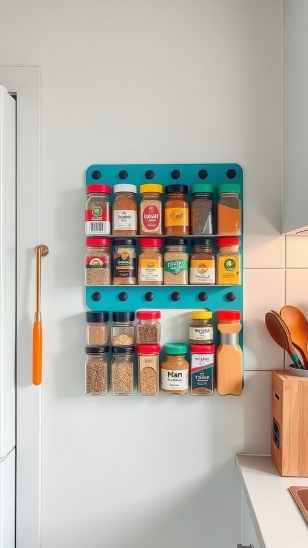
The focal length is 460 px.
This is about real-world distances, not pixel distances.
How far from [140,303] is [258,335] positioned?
1.10 feet

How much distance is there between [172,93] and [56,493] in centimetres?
115

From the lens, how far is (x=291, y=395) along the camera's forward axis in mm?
1111

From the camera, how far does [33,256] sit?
50.8 inches

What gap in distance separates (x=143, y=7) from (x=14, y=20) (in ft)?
1.17

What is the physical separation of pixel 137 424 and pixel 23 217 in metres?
0.65

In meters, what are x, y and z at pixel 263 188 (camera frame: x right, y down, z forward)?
(0.30, -0.23, 1.26)

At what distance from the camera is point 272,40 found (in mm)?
1252

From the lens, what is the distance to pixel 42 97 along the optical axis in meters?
1.29

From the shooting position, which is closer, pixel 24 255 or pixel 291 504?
pixel 291 504

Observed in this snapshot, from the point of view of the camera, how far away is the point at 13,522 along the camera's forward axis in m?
1.26

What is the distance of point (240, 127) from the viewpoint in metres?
1.26

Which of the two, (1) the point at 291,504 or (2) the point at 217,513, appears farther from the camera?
(2) the point at 217,513

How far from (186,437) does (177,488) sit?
0.14m

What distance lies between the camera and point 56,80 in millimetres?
1287

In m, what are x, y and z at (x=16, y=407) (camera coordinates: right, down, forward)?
(-0.38, 0.37, 1.28)

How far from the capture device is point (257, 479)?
3.66 feet

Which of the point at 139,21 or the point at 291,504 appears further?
the point at 139,21

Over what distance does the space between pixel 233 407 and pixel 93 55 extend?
1035 millimetres

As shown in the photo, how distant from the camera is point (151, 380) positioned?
3.99ft

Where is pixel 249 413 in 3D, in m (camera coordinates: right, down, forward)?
(0.26, 0.38, 1.27)
